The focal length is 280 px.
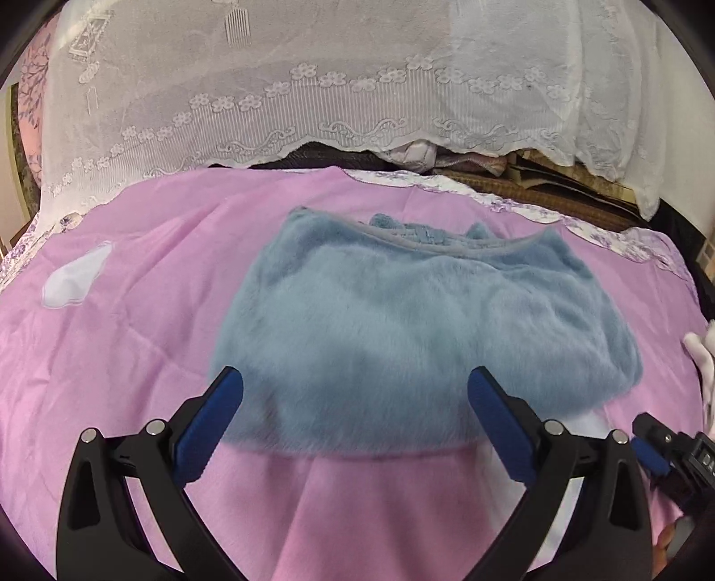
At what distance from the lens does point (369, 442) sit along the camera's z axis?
0.460 feet

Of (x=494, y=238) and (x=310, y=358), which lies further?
(x=494, y=238)

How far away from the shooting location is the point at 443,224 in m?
0.316

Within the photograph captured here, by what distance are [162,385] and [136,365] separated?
0.029 m

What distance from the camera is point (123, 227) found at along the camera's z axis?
324mm

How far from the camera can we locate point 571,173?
1.403ft

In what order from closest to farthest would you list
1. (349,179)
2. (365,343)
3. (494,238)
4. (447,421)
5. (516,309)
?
(447,421) < (365,343) < (516,309) < (494,238) < (349,179)

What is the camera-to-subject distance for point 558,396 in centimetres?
14.3

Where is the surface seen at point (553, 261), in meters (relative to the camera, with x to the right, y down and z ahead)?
(0.216, -0.035, 0.242)

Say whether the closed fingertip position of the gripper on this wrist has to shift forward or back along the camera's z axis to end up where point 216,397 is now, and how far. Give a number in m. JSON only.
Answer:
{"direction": "back", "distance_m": 0.043}

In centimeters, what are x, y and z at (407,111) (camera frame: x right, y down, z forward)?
(9.9, -34.3, 42.8)

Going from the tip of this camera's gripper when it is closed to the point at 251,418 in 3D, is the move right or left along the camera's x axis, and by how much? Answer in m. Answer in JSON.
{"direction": "left", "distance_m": 0.063}

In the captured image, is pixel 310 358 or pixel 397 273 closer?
pixel 310 358

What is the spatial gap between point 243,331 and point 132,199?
483mm

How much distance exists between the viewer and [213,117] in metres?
0.435

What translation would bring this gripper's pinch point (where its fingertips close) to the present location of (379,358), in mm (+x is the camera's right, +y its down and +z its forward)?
(16, 6, 39)

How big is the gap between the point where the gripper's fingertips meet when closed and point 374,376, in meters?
0.036

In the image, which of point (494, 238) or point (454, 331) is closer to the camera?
point (454, 331)

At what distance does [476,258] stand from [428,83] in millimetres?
375

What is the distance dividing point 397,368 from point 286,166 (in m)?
0.509

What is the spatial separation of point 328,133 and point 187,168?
34.5cm

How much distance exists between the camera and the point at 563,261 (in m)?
0.239

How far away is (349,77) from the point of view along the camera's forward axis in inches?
15.77

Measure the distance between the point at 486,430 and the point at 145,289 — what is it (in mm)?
299

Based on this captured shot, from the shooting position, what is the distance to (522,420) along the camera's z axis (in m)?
0.067

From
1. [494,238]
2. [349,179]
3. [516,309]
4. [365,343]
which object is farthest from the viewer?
[349,179]

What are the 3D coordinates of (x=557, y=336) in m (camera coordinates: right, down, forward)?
(0.167, 0.035, 0.180)
